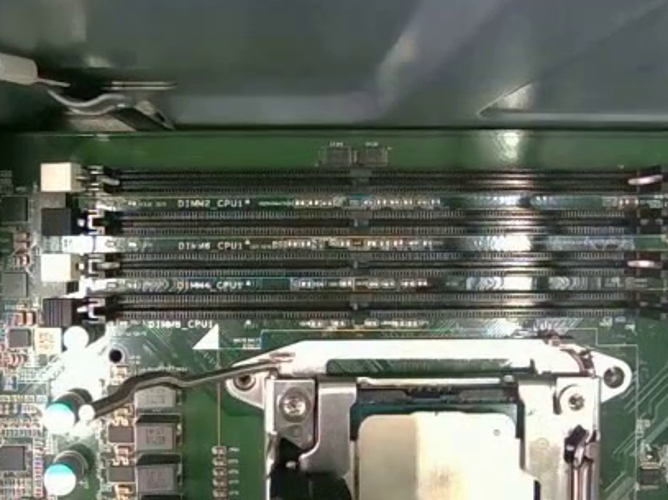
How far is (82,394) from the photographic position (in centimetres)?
15.9

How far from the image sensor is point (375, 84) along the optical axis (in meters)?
0.136

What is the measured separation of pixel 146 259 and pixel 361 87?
67 millimetres

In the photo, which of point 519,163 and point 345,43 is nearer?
point 345,43

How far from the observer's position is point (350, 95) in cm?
14.7

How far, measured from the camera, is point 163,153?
0.160 metres

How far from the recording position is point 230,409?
6.44 inches

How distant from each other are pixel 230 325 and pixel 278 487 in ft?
0.136

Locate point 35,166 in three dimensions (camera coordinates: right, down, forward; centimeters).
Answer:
(-7.5, -2.1, 15.8)

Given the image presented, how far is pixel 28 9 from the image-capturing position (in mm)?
91

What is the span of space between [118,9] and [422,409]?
4.56 inches

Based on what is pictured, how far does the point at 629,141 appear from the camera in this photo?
172 millimetres

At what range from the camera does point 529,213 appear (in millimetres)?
170

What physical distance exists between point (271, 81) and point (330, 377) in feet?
0.239

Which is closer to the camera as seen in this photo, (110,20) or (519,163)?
(110,20)

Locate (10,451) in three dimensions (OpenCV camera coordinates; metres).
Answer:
(-0.082, 0.051, 0.157)

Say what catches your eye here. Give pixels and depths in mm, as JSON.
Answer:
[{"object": "cpu", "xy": [452, 486], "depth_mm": 163}]
